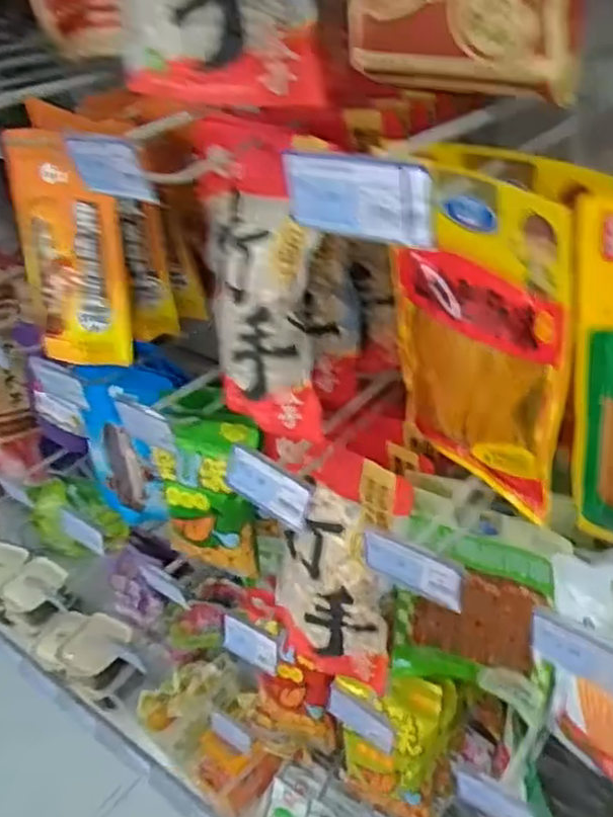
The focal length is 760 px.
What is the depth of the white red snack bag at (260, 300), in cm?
64.8
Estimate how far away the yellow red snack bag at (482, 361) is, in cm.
55.9
